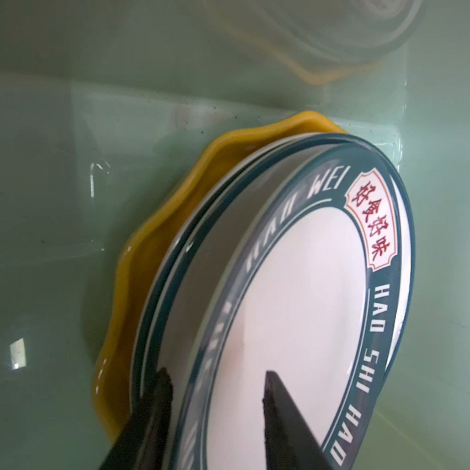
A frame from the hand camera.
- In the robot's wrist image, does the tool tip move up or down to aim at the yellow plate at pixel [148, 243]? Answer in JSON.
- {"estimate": "up"}
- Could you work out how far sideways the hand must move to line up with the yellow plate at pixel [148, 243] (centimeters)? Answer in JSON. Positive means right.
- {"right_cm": -2.3}
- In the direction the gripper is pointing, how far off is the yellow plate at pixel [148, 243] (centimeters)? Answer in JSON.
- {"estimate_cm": 3.3}
